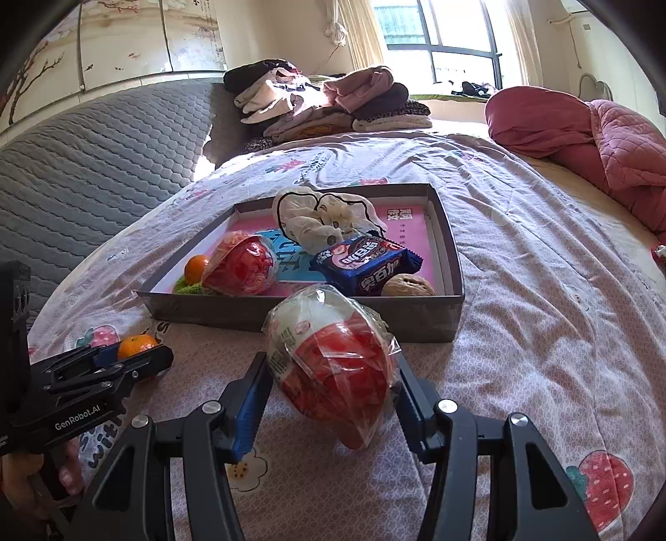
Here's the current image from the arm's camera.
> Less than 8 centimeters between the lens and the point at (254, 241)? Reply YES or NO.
NO.
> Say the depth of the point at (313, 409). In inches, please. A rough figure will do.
4 inches.
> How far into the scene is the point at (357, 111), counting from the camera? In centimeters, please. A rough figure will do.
98 centimeters.
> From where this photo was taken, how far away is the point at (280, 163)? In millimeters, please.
646 millimeters.
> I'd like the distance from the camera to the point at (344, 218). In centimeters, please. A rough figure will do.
24 centimeters.
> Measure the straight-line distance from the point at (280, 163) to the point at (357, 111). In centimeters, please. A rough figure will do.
65 centimeters.
